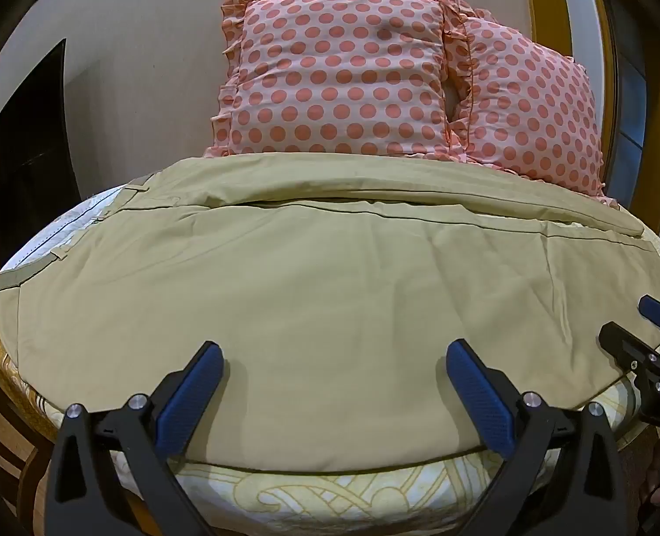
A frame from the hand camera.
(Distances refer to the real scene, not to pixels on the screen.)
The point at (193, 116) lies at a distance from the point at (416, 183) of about 23 in.
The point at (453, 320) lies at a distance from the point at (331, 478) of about 4 in.
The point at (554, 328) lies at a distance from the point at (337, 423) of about 5 in.
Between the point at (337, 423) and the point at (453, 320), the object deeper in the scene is the point at (453, 320).
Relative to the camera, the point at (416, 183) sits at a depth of 10 in.
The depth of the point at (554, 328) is 4 in.
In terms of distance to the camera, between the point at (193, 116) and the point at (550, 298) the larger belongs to the point at (193, 116).
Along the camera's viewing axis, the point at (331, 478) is 3 in out.
